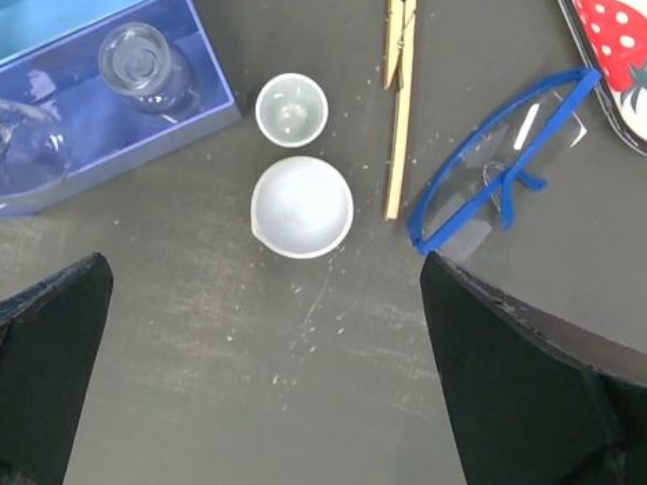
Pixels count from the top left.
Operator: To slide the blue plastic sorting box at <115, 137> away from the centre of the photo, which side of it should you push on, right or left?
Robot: Right
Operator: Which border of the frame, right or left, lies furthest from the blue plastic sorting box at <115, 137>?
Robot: Right
